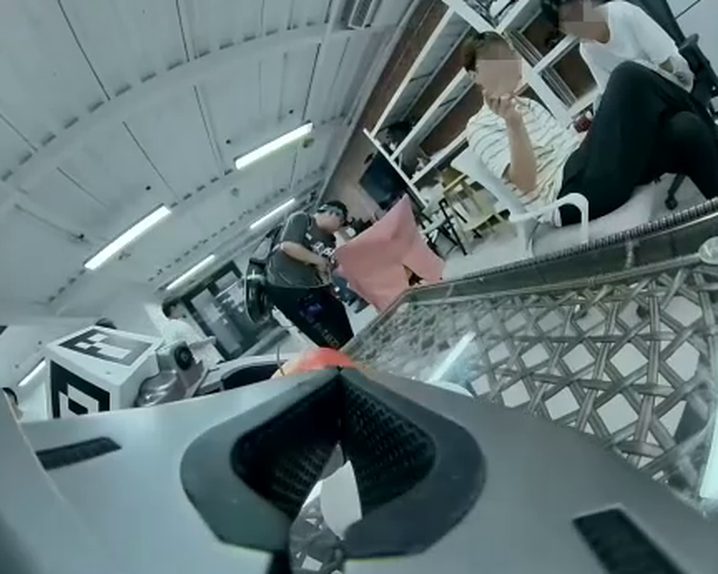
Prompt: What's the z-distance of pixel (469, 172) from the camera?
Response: About 2.8 feet.

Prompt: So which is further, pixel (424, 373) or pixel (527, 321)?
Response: Pixel (424, 373).

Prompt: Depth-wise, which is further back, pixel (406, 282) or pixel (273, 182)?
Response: Pixel (273, 182).

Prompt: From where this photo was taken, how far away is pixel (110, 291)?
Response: About 11.0 feet.

